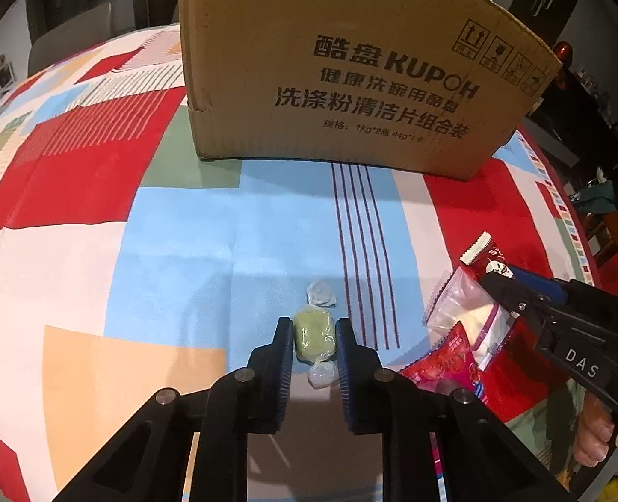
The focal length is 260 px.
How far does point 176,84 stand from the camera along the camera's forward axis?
0.717ft

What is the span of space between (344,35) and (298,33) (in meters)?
0.02

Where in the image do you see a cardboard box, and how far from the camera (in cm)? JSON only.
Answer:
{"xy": [359, 75], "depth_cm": 11.8}

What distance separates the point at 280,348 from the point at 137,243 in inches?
4.31

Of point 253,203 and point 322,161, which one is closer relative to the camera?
point 253,203

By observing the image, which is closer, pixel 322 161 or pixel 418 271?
pixel 418 271

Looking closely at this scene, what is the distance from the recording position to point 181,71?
237mm

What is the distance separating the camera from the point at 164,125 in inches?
7.26

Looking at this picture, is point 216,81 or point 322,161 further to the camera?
point 322,161

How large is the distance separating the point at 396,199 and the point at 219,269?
0.13 m

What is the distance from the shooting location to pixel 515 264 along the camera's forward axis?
179 millimetres

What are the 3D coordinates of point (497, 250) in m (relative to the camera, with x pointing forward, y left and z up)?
(0.157, -0.137, 0.001)

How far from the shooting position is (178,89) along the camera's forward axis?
0.700 ft

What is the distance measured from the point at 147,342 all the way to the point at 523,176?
1.391 ft

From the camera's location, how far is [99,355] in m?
0.10

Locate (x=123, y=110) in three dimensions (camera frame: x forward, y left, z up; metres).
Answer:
(0.190, 0.190, 0.145)

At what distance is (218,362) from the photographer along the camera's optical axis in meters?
0.12

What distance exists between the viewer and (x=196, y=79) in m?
0.11
